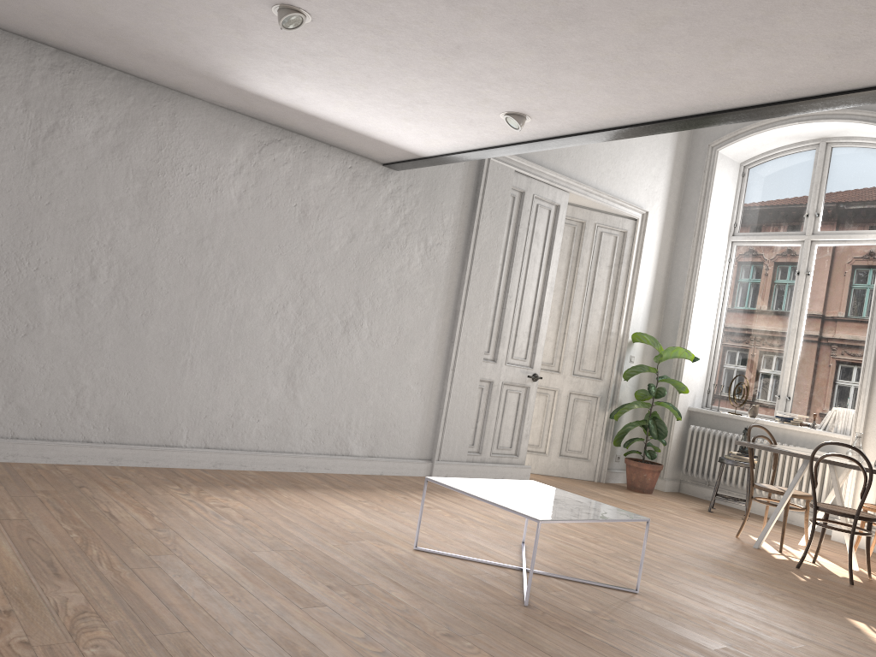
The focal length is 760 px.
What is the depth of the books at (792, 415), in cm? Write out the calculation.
Opposite edges: (774, 414), (809, 416)
True span ≈ 34.7 cm
Span in pixels = √((809 - 774)² + (416 - 414)²) = 35 px
Distance from the camera = focal length × true span / span in pixels = 760 × 34.7 / 35 = 753.5 cm
